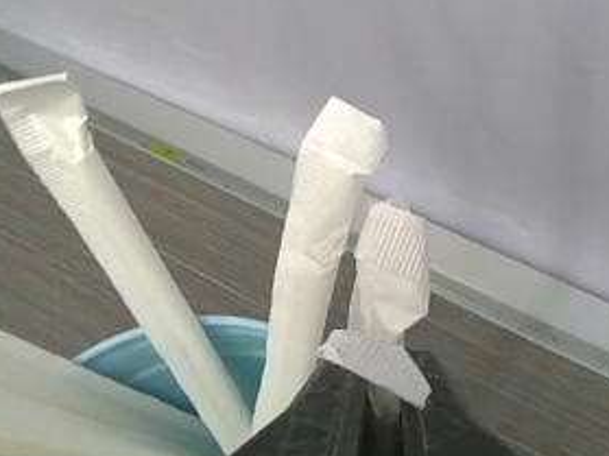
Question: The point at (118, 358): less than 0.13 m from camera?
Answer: No

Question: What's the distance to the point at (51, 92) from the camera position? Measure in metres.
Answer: 0.165 m

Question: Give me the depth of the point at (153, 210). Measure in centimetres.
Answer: 42.5 cm

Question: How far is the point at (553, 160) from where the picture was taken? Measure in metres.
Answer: 0.305 m

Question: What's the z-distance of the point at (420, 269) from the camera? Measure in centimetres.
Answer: 12.6 cm

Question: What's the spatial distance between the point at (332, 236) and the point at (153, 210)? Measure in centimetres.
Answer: 28.4 cm

